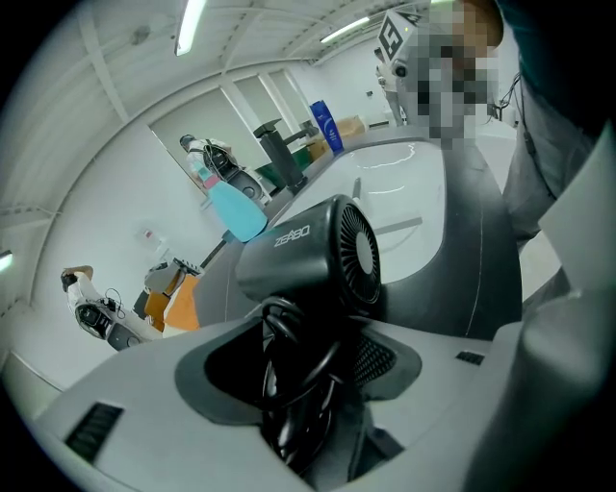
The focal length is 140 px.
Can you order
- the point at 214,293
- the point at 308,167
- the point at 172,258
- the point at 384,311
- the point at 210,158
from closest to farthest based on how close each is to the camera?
the point at 384,311, the point at 214,293, the point at 308,167, the point at 210,158, the point at 172,258

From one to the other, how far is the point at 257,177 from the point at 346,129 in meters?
1.933

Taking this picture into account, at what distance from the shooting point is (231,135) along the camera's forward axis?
2351mm

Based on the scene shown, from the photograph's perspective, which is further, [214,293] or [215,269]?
[215,269]

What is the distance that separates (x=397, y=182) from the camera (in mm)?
329

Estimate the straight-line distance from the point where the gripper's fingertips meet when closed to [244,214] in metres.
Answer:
0.253

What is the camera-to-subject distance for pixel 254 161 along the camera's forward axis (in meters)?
2.856

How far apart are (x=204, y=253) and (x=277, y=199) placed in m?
2.679

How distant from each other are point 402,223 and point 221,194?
35.1 centimetres

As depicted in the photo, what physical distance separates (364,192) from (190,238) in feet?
9.170

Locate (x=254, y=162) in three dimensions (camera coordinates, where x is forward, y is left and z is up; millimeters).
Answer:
(2861, 1136, 1848)

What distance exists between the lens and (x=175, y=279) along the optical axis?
1.414 metres

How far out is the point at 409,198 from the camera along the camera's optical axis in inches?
10.82

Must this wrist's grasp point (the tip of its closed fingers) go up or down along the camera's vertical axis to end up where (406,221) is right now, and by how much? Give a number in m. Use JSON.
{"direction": "up", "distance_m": 0.099}

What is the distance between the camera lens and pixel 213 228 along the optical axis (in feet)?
7.893

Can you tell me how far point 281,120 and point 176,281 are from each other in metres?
3.952

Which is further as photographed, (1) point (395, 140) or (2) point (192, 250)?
(2) point (192, 250)

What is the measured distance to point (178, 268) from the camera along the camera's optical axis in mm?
1460

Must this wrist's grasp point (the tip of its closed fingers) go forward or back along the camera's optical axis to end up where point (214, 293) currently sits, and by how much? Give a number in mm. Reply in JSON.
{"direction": "forward", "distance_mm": 146}

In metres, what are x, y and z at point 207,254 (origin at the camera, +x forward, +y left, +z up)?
(2.412, 1.839, -0.150)

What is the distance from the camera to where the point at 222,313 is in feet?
0.687

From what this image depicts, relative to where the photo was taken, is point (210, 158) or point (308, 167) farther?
point (210, 158)

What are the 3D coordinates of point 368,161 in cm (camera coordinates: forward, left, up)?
(40.7, -19.9, 27.1)

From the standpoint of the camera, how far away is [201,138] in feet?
6.526

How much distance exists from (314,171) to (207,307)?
45.9 cm

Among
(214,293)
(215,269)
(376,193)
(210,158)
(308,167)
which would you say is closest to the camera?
(214,293)

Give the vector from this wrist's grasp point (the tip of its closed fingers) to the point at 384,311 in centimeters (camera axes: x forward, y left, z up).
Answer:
(0.8, -6.4, -0.7)
